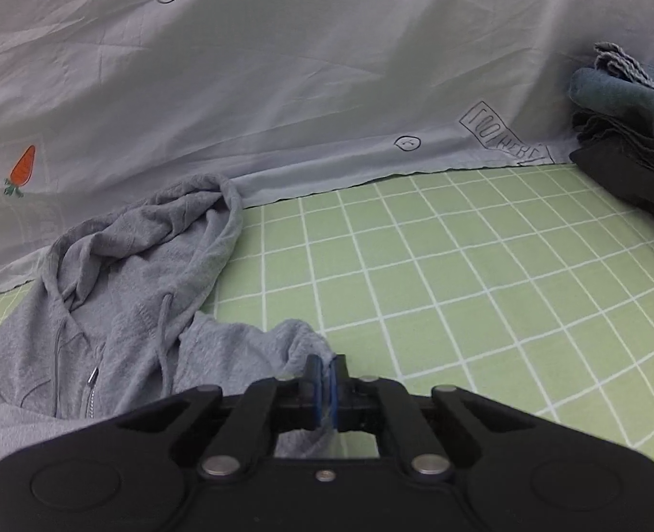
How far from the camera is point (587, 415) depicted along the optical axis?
147mm

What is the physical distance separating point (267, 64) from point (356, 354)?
0.917ft

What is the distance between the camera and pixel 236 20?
0.886 feet

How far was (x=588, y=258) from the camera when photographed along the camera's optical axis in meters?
0.231

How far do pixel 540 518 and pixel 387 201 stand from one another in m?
0.308

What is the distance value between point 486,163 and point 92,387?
416 mm

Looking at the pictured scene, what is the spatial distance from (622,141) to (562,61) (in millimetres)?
104

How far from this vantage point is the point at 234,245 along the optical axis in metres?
0.285

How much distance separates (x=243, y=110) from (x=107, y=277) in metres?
0.214

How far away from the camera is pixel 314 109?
0.341 meters

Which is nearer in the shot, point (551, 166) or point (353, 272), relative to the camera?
point (353, 272)

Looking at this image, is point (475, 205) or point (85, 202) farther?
point (85, 202)

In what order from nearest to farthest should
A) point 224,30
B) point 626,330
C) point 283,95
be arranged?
point 626,330 → point 224,30 → point 283,95

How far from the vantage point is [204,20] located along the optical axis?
0.860 feet

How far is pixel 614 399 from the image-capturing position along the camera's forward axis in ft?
0.485

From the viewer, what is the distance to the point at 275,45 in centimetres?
29.6

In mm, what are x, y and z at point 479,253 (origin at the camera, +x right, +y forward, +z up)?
(117, 257, 10)

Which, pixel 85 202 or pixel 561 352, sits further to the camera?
pixel 85 202

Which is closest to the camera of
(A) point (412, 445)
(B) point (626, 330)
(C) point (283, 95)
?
(A) point (412, 445)

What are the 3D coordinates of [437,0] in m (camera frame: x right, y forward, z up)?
(0.103, 0.258, 0.252)

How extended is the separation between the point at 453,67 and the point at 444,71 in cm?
1.0

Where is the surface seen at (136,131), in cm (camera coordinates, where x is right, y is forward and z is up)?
(-20.3, 32.3, 14.3)

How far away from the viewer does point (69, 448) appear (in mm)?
49
